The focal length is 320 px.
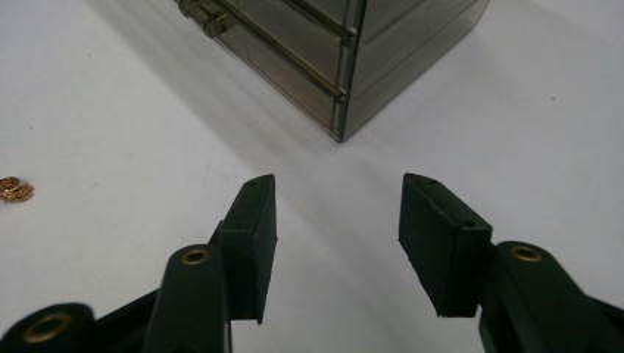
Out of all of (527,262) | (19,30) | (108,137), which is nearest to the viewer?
(527,262)

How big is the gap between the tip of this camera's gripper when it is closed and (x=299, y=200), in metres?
0.06

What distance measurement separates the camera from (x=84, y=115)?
0.617ft

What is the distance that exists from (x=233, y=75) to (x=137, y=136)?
67mm

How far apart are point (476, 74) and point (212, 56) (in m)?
0.17

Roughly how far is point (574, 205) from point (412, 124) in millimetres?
92

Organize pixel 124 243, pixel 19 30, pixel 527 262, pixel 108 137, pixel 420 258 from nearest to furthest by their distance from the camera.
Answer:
pixel 527 262, pixel 420 258, pixel 124 243, pixel 108 137, pixel 19 30

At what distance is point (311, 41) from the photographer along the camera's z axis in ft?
0.45

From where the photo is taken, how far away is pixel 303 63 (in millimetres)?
152

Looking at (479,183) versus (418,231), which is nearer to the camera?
(418,231)

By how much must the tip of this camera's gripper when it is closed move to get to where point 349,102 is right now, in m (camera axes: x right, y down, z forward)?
(0.009, -0.042, 0.032)

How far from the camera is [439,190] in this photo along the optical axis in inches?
3.42

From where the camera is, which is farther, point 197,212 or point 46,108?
point 46,108

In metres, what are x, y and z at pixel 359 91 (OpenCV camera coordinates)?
(0.022, -0.039, 0.145)

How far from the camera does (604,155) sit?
17.5 cm

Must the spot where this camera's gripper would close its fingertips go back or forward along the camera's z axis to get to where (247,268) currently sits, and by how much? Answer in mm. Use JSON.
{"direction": "back", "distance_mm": 42}

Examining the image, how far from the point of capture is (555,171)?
17.1 cm

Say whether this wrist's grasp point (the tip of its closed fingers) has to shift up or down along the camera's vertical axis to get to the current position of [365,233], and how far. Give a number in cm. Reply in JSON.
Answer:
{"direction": "down", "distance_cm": 1.9}

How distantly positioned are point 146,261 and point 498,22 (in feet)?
0.86

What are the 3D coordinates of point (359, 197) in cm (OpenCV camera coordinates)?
(2.5, 1.1, 16.5)

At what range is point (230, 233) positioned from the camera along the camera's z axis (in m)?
0.07

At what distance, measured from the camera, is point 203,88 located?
19.6cm

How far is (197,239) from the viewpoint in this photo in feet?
0.52

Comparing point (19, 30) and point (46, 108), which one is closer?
point (46, 108)

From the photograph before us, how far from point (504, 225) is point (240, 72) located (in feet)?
0.56

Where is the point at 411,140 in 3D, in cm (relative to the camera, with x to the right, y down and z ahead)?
(5.7, -2.1, 17.9)

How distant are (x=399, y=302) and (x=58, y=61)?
0.25 metres
